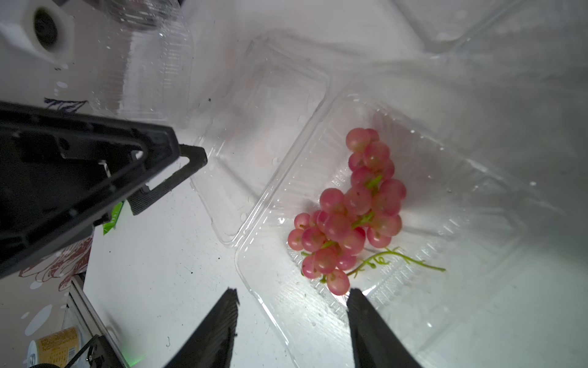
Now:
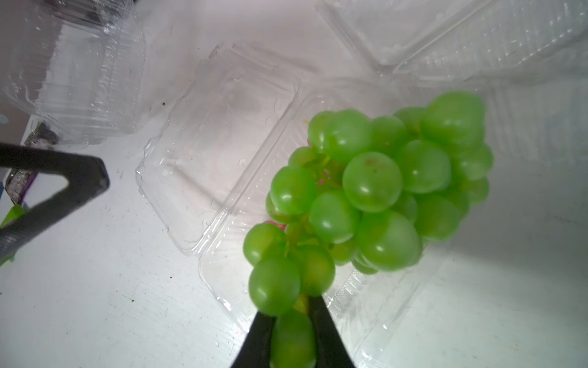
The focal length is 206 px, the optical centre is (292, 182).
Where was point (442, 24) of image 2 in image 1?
out of view
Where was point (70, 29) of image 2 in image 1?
[138, 34]
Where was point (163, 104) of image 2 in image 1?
[209, 100]
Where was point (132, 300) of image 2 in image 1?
[191, 272]
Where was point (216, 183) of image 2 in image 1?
[254, 178]
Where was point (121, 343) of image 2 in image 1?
[185, 304]
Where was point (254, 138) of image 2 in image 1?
[288, 134]
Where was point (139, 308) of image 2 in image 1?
[196, 280]
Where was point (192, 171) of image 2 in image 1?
[233, 165]
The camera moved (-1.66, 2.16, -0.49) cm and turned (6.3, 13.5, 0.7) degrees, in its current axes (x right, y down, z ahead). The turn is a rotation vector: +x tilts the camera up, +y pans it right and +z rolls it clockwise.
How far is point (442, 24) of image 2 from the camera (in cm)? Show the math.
Same point in image 1: out of view, so can't triangulate
Estimated depth ≈ 19.5 cm
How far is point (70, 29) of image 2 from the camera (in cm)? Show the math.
Same point in image 1: (138, 34)
Lens distortion: small, but non-square pixels can throw off triangulation
Estimated depth ≈ 39.5 cm
